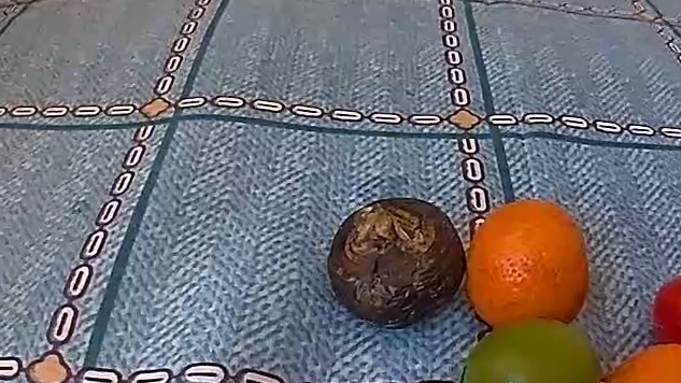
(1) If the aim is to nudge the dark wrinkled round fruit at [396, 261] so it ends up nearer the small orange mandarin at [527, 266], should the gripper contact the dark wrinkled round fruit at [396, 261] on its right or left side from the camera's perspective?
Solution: left
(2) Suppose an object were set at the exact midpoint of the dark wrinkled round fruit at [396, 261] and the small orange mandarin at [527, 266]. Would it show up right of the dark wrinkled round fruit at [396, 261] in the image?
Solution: yes
